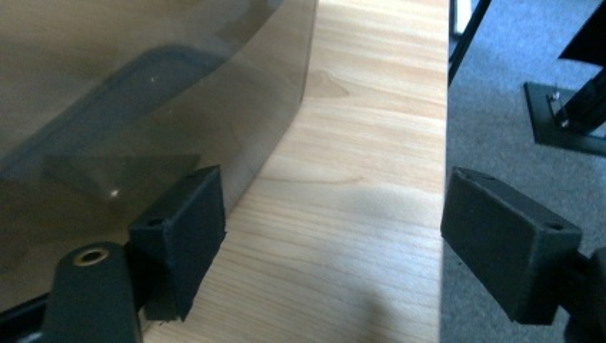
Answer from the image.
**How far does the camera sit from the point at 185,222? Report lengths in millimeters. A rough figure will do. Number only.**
72

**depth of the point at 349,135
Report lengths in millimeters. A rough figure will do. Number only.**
178

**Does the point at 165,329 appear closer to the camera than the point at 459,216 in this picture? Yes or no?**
no

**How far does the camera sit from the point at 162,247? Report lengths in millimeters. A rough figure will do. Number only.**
65

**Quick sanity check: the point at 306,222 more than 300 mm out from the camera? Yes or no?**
no

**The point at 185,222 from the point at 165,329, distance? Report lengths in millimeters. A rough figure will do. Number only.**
74

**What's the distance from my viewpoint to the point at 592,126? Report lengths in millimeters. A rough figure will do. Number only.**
998

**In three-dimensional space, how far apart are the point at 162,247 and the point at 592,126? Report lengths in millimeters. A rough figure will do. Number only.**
1352

